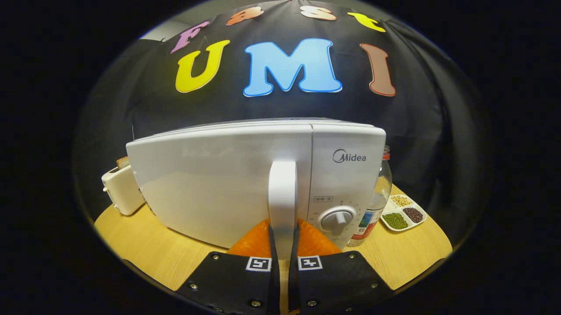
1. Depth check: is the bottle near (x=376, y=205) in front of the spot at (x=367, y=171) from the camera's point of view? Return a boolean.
false
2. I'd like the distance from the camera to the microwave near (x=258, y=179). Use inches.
4.8
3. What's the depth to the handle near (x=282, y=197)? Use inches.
4.0
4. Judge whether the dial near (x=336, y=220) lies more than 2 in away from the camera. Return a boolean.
true
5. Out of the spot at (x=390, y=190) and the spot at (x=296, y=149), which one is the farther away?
spot at (x=390, y=190)
